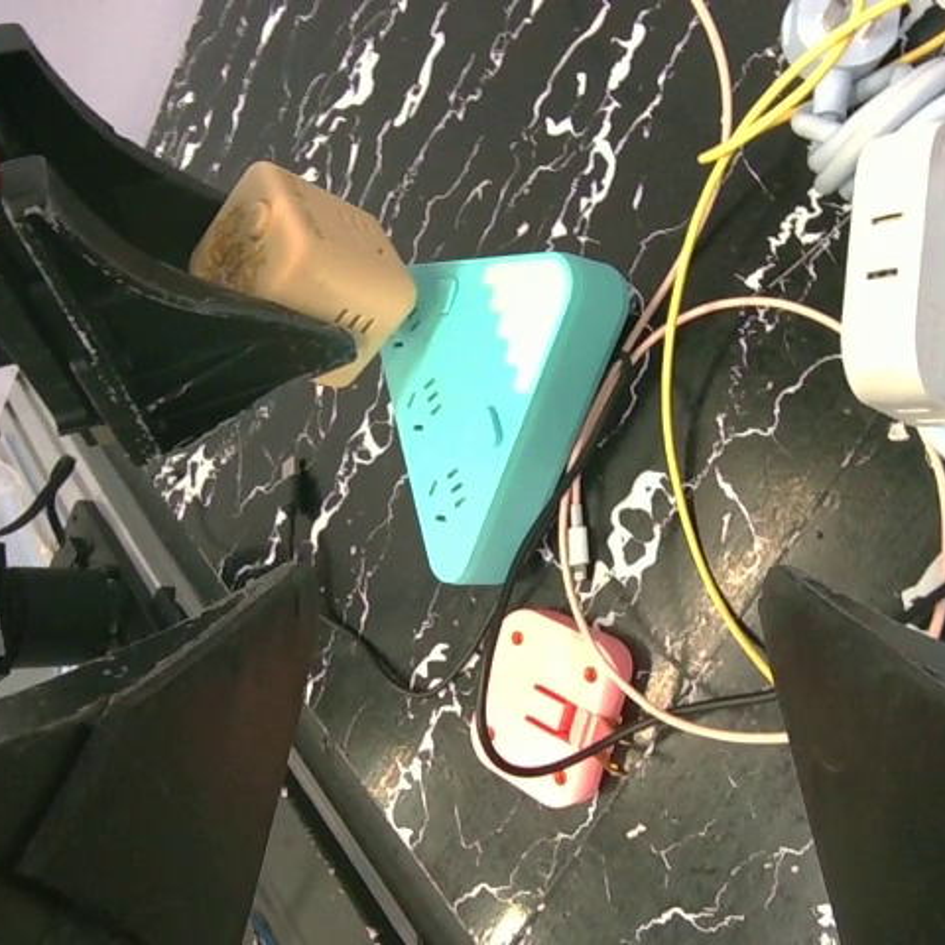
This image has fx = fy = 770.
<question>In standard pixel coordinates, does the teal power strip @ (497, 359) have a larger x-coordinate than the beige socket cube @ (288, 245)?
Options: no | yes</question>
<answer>yes</answer>
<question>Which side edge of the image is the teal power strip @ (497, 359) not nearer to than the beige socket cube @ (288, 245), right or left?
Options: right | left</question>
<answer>left</answer>
